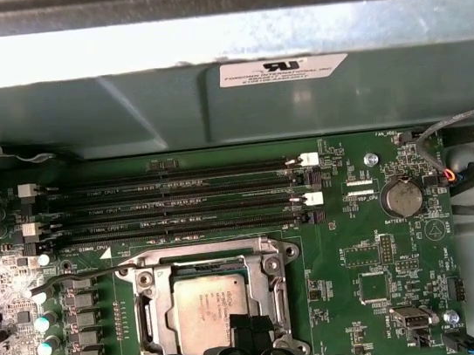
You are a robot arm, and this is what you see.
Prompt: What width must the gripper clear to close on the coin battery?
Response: approximately 23 millimeters

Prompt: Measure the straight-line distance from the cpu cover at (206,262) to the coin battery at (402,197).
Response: approximately 115 millimeters

